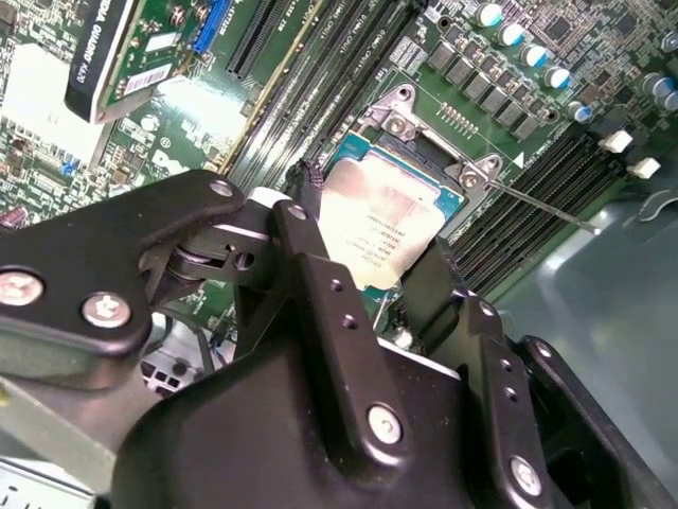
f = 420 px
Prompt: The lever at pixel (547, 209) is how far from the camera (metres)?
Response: The camera is separated from the lever at pixel (547, 209) by 0.213 metres.

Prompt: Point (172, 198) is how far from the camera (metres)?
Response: The camera is separated from point (172, 198) by 0.093 metres.

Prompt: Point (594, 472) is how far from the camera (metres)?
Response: The camera is separated from point (594, 472) by 0.089 metres.

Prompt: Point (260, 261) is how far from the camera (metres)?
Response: The camera is separated from point (260, 261) by 0.110 metres.

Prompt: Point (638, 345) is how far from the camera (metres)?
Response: The camera is separated from point (638, 345) by 0.167 metres.

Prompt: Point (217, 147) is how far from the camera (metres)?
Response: The camera is separated from point (217, 147) by 0.212 metres.

